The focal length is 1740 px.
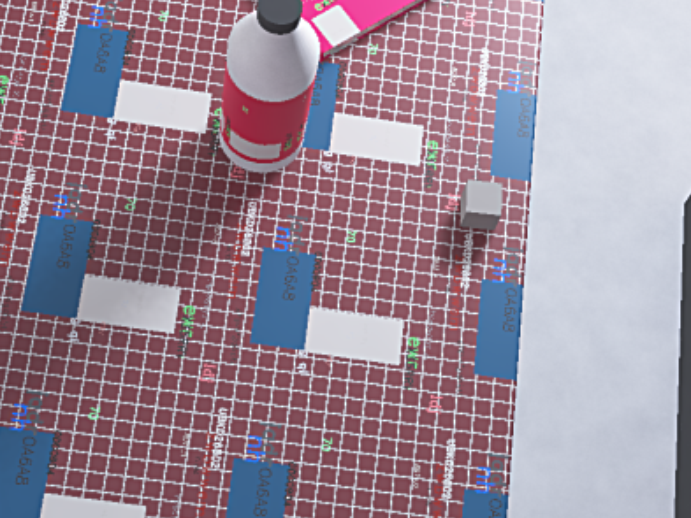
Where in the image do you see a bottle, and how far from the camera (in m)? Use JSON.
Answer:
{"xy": [268, 83], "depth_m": 1.190}

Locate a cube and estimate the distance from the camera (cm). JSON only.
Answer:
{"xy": [480, 204], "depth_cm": 128.8}

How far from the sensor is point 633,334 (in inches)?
86.65

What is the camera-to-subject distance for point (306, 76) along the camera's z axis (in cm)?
119.8

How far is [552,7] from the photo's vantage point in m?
2.388

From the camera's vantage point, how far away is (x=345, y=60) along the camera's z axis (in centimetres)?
135.6

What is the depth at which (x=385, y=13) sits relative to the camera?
1.362 metres

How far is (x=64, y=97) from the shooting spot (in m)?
1.315

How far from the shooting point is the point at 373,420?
4.061ft
